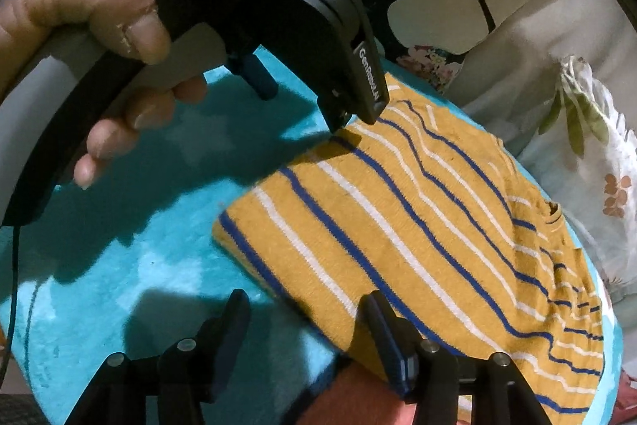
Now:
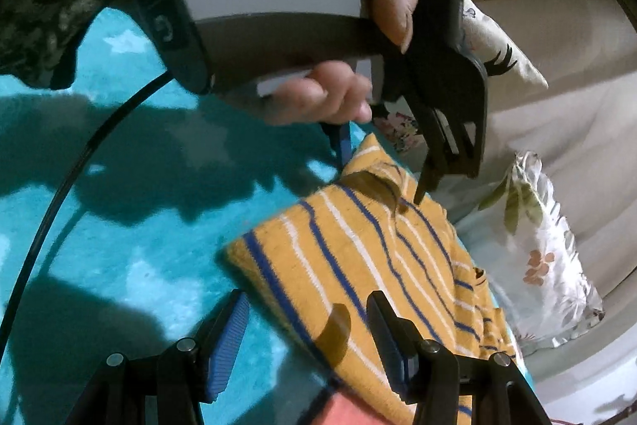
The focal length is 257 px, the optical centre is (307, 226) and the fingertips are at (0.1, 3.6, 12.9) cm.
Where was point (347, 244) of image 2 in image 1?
[344, 198]
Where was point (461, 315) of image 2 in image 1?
[522, 263]
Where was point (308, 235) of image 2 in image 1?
[291, 199]
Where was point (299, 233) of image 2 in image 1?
[277, 201]
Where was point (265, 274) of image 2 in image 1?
[242, 248]
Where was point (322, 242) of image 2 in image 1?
[312, 202]
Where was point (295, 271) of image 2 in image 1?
[273, 240]
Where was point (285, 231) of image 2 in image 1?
[258, 203]
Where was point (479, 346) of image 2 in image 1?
[548, 301]
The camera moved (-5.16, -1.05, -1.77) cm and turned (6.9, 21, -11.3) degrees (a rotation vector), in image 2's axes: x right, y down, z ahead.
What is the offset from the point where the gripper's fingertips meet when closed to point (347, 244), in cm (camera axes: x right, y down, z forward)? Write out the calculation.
Same point in image 1: (344, 198)
Lens distortion: small
Corrected for the turn = (344, 198) rotated by (-6.9, -21, 11.3) degrees = (251, 227)
Parallax in x = 251 − 347 = -96 px
Pixels from centre = 251 − 307 = -56 px
Depth = (focal length × move right − pixels from centre × move ahead) / parallax = (257 × (-5.16) − (-56) × (-1.77)) / (-96) = (-1326.12 − 99.12) / (-96) = -1425.24 / (-96) = 14.8 cm
Right of the camera = (x − centre x) × depth / focal length = (347 − 307) × 14.8 / 257 = 2.3 cm
Down from the camera = (y − centre y) × depth / focal length = (244 − 226) × 14.8 / 257 = 1.0 cm
Offset = (right, down, depth) − fingertips = (2.3, 1.0, 14.8) − (0.1, 3.6, 12.9) = (2.2, -2.6, 1.9) cm
Would closing now pinch that exact spot? no
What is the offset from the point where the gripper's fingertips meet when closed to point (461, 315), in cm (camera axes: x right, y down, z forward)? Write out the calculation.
Same point in image 1: (522, 263)
Lens distortion: too large to triangulate
Estimated depth ≈ 19.3 cm
Right of the camera ≈ 13.9 cm
Down from the camera ≈ 8.1 cm
Offset = (right, down, depth) − fingertips = (13.9, 8.1, 19.3) − (0.1, 3.6, 12.9) = (13.8, 4.5, 6.4) cm
Would closing now pinch that exact spot? no
